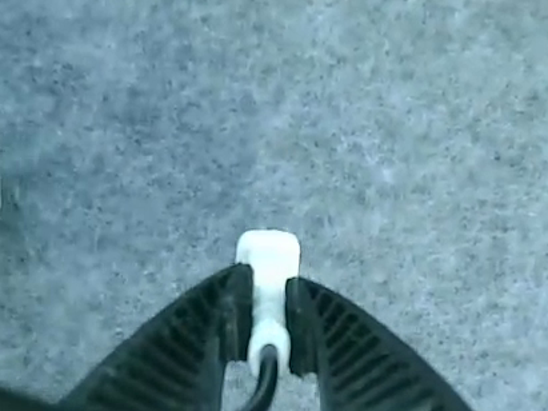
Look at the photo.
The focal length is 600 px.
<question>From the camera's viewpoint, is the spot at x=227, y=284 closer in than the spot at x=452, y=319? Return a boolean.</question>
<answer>true</answer>
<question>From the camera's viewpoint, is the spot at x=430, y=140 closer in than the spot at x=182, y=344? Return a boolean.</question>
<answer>false</answer>
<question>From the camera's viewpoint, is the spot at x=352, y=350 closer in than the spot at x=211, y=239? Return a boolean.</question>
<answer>true</answer>
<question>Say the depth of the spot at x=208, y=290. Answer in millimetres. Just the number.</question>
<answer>122</answer>
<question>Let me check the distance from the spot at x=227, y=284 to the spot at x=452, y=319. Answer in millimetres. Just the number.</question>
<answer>76</answer>
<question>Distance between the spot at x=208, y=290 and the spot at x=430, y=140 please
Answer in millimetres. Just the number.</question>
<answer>78</answer>
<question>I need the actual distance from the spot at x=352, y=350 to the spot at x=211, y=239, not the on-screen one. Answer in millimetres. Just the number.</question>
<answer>72</answer>
